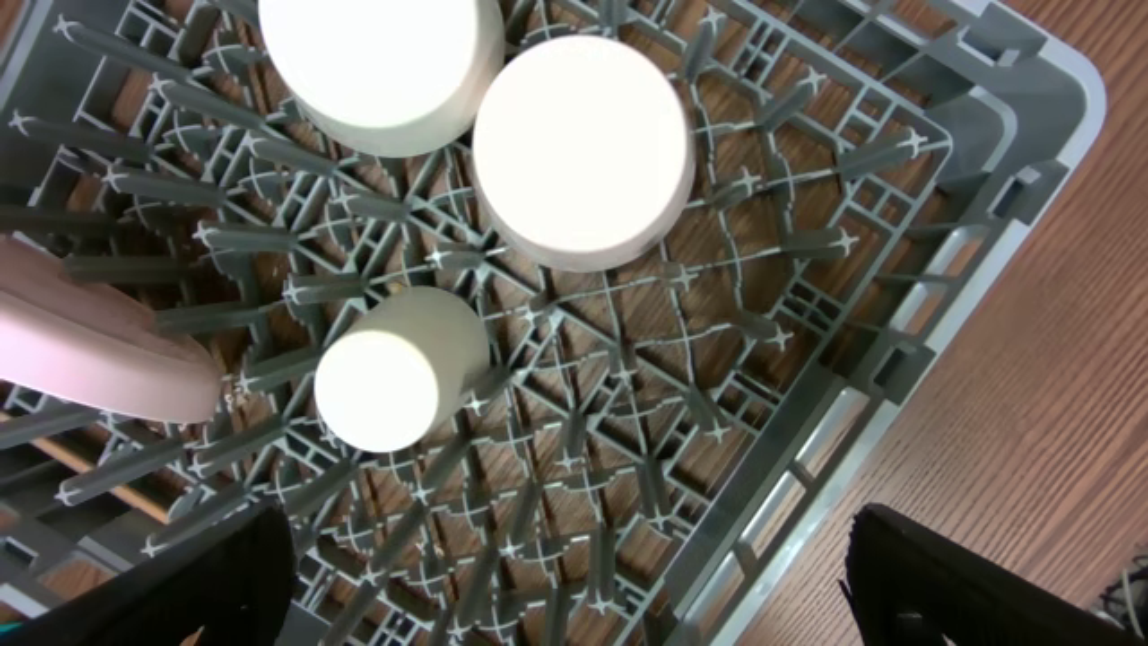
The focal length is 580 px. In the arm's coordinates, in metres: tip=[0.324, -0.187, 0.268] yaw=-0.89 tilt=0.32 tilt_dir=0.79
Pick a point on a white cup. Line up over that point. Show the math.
White cup: pixel (400, 366)
Going straight down, the gripper lands at: (586, 331)
Gap right in the picture ~ -0.081 m
Gap up in the picture ~ -0.004 m
Picture right, in the arm's axes = (cos(yaw), sin(yaw)) = (cos(-0.89), sin(-0.89)) = (0.629, -0.777)
Picture up, in the arm's axes = (-sin(yaw), cos(yaw)) = (0.777, 0.629)
Move = gap right * picture right + gap up * picture up = -0.081 * (0.629, -0.777) + (-0.004) * (0.777, 0.629) = (-0.054, 0.060) m
New position = tip + move = (0.324, -0.187) + (-0.054, 0.060) = (0.270, -0.127) m
Distance to move = sqrt((-0.054)**2 + 0.060**2) = 0.081 m
Lined up already (within 0.02 m)? 0.081 >= 0.02, so no
